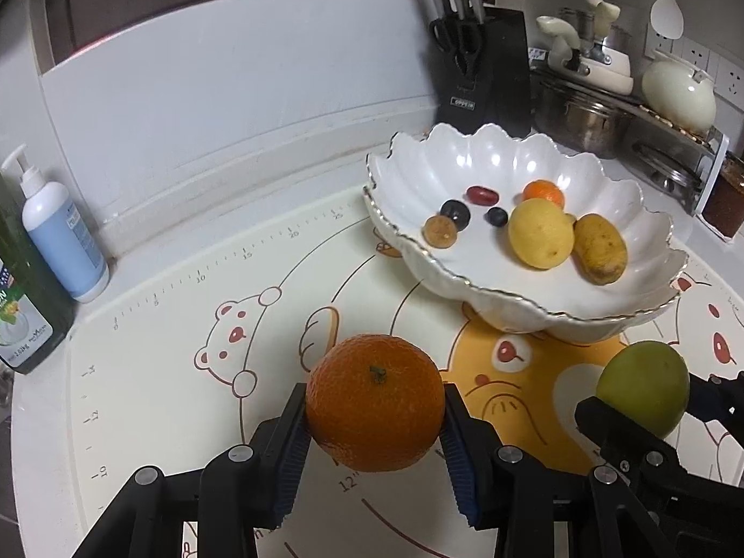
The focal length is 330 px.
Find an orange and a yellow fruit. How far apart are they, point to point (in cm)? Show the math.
Orange: at (377, 392), depth ≈ 9.2 cm
Yellow fruit: at (538, 229), depth ≈ 21.9 cm
Gap across the image ≈ 14.6 cm
Depth gap = 21.9 - 9.2 = 12.7 cm
Straight-line distance = √(gap across the image² + depth gap²) = √(14.6² + 12.7²) = 19.4 cm
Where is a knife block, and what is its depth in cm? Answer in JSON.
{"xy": [500, 93], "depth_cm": 37.5}
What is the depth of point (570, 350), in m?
0.211
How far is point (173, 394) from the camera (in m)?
0.196
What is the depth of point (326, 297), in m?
0.251
